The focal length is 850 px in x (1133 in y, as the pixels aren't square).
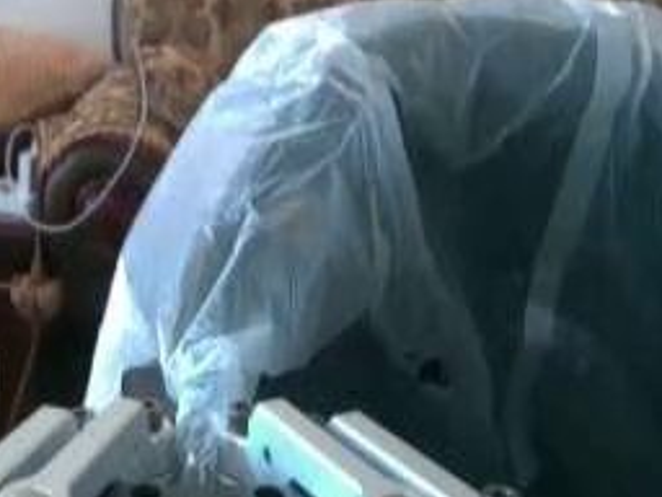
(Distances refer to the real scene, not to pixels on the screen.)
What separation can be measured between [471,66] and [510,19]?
0.02 m

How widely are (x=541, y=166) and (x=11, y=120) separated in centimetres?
159.9

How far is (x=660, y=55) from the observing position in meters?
0.29

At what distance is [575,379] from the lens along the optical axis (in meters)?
0.31

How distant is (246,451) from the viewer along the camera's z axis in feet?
0.63

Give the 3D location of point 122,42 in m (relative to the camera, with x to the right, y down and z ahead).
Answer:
(-0.511, -0.379, 2.009)

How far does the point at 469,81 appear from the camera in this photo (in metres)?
0.28

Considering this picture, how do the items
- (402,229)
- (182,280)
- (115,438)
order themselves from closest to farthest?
(115,438) → (182,280) → (402,229)

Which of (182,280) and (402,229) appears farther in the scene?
(402,229)

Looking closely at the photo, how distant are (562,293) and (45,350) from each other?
138.1cm

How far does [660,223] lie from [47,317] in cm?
135.3

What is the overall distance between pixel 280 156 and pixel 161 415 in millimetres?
67

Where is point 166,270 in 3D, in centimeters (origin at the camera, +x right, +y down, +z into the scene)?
(-4.5, 0.5, 23.0)

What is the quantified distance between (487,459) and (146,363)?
13.2 centimetres

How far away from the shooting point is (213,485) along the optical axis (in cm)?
18.1

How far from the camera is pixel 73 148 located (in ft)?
4.79

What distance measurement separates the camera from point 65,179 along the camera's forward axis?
4.790ft

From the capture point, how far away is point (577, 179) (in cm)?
29.4

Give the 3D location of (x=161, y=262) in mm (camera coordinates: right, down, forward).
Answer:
(-47, 3, 232)

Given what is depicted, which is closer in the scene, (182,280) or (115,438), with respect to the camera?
(115,438)

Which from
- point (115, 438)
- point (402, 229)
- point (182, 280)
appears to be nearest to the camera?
point (115, 438)

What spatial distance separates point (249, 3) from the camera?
6.624ft

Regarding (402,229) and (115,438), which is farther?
(402,229)
